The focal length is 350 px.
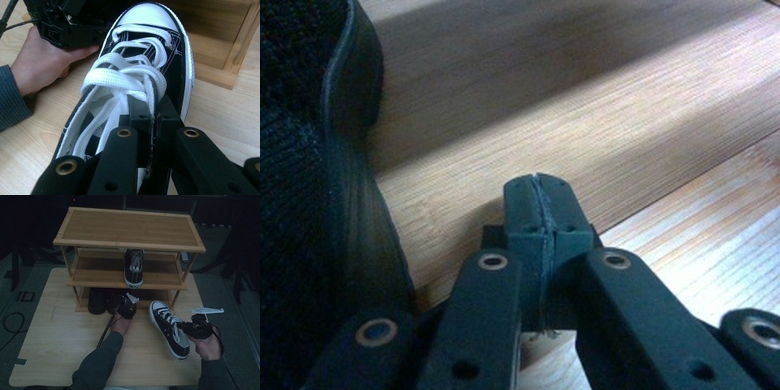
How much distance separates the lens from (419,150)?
0.133 meters

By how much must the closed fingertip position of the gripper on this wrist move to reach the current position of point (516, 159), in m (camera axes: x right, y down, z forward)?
(-0.005, -0.021, 0.017)

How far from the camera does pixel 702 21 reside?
17.8 centimetres

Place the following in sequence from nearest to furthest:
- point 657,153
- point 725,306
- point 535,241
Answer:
point 535,241
point 725,306
point 657,153

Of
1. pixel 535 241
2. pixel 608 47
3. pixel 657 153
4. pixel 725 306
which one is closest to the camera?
pixel 535 241

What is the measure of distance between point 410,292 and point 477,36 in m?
0.130

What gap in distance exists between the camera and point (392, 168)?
129 mm

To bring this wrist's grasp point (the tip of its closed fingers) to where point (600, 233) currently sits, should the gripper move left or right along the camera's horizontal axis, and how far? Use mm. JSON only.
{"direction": "right", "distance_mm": 23}

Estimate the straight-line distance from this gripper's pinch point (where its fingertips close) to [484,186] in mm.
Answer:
22

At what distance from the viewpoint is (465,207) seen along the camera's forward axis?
0.394 feet

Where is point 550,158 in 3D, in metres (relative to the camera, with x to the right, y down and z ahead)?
(0.011, -0.014, 0.132)

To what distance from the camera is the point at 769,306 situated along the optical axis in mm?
106

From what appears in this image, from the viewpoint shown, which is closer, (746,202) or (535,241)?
(535,241)

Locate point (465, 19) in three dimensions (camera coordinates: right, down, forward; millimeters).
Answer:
(-28, -91, 180)

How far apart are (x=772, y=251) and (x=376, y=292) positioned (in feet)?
0.391

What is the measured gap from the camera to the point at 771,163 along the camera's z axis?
0.425 feet

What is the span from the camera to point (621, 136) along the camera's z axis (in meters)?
0.138

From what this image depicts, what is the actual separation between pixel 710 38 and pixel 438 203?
0.150m

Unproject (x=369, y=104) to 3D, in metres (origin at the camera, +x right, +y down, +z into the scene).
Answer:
(-0.061, -0.037, 0.140)

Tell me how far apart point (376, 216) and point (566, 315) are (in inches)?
2.21

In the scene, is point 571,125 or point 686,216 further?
point 571,125

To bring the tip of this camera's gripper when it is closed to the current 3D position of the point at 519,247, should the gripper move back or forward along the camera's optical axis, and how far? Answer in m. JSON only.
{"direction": "back", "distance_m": 0.038}

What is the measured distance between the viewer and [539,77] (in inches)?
6.13

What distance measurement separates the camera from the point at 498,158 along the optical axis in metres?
0.131

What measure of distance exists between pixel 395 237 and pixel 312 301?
0.142 ft

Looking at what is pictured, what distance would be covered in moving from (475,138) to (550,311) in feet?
0.255

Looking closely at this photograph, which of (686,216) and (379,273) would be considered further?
(686,216)
